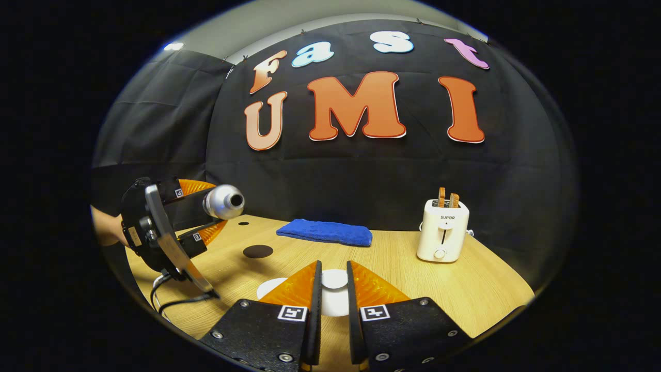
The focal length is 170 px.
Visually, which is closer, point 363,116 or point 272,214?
point 363,116

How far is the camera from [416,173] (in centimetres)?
50.4

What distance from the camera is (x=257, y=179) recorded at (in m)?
0.776

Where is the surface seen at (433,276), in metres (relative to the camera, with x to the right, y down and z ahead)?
(0.225, 0.219, 0.271)

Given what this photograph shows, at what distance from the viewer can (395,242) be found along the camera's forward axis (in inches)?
19.76

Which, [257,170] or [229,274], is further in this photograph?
[257,170]

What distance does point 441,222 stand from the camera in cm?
30.6

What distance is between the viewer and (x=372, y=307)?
68mm

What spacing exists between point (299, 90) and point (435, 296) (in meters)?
0.902

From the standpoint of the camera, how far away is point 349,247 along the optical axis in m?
0.489

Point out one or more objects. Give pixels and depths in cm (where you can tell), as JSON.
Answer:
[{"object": "coaster", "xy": [257, 251], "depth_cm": 43.8}, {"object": "bottle", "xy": [223, 202]}, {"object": "folded blue cloth", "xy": [324, 232], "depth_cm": 57.2}, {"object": "white teacup lid", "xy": [335, 280], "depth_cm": 11.4}, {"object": "black cable", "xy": [173, 301]}, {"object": "cream toaster", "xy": [442, 230], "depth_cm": 30.4}]

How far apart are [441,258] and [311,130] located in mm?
657

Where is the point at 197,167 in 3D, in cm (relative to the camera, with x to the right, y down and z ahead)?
(-84.7, -16.5, 77.5)

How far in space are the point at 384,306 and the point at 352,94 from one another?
0.663 m

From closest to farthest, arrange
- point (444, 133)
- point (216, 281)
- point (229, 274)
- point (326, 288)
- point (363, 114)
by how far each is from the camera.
1. point (326, 288)
2. point (216, 281)
3. point (229, 274)
4. point (444, 133)
5. point (363, 114)

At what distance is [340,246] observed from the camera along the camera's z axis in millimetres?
502

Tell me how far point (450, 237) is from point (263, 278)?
440 millimetres

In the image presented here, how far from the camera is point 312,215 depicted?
0.702m
